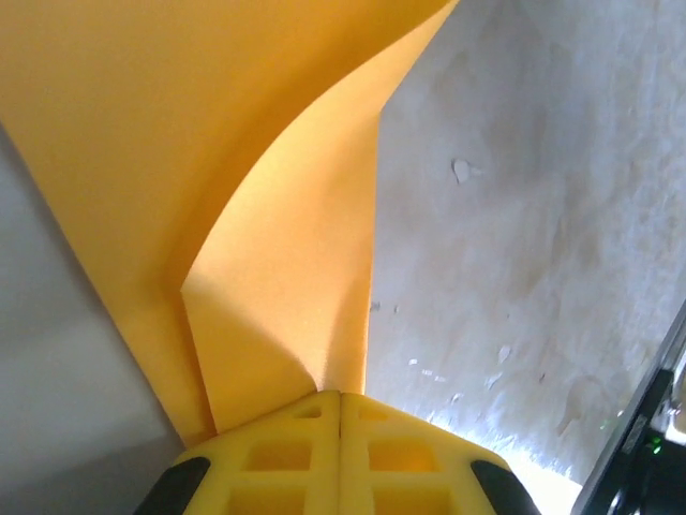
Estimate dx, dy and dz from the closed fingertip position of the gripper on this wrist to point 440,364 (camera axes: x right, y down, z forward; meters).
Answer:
(0.030, -0.004, 0.031)

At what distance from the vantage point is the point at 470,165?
120 millimetres

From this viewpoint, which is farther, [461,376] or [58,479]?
[461,376]

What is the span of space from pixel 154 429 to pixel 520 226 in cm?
12.8

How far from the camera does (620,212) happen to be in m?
0.22

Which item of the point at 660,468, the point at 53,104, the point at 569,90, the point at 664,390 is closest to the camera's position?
the point at 53,104

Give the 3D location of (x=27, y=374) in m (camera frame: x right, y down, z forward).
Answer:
(-0.042, 0.015, 0.056)

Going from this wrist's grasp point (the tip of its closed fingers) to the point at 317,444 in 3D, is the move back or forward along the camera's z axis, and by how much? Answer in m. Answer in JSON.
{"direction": "back", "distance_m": 0.025}

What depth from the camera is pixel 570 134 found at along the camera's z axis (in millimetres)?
165

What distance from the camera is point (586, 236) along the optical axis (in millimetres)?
194

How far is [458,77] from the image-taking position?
4.36 inches

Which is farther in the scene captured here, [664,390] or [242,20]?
[664,390]

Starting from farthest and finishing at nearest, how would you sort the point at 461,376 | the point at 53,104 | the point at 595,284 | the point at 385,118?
the point at 595,284, the point at 461,376, the point at 385,118, the point at 53,104

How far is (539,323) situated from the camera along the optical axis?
0.17 m

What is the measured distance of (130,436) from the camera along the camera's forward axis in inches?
2.62

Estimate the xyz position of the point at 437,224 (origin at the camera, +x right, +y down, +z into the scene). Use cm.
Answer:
(2.7, -1.0, 11.4)

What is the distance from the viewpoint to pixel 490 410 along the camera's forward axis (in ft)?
0.50

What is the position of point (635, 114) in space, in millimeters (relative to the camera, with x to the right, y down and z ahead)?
(156, -76, 217)

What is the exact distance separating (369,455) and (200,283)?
39 millimetres

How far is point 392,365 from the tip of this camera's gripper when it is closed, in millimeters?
22

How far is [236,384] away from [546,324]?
0.480ft

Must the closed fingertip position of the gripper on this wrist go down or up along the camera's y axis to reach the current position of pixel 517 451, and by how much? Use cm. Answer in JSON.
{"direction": "down", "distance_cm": 4.5}

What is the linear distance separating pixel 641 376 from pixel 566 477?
14.6 cm

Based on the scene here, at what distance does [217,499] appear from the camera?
54 mm

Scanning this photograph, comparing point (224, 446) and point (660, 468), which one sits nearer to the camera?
point (224, 446)

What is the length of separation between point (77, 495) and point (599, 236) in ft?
0.74
